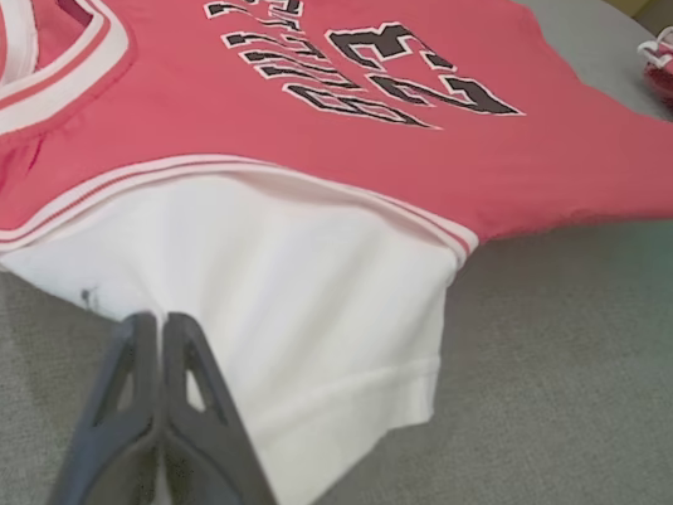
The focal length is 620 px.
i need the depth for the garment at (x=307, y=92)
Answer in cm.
29.6 centimeters
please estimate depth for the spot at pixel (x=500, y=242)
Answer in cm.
33.5 centimeters
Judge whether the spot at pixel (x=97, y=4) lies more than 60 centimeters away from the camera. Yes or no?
no
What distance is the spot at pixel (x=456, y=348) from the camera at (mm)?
281 millimeters
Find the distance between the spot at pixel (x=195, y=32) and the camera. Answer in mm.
301 millimeters
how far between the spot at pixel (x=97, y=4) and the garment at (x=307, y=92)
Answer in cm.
10.4 centimeters
